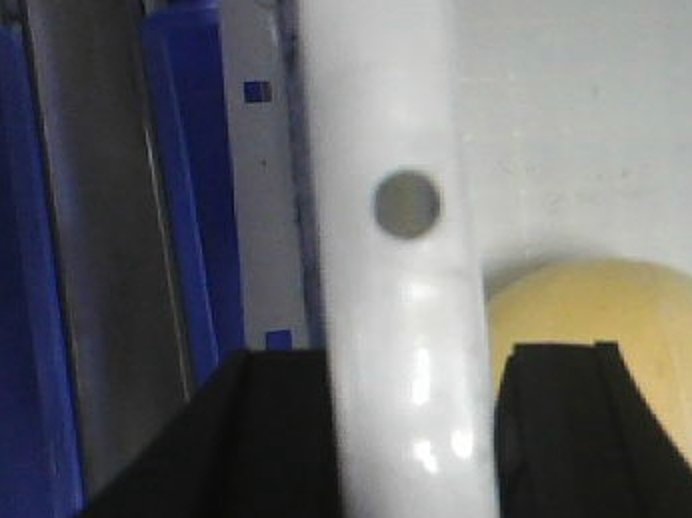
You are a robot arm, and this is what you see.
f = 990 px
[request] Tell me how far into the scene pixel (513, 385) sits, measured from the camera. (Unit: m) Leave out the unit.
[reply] 0.098
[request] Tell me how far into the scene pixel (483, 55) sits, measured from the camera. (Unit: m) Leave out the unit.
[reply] 0.308
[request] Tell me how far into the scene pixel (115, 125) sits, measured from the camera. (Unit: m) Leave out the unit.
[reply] 0.324
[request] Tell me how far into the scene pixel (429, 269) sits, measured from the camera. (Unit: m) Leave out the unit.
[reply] 0.088
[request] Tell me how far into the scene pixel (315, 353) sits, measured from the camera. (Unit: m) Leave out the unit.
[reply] 0.102
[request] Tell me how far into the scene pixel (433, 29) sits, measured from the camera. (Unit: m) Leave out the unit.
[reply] 0.090
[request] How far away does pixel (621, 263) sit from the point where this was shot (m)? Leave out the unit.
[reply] 0.274
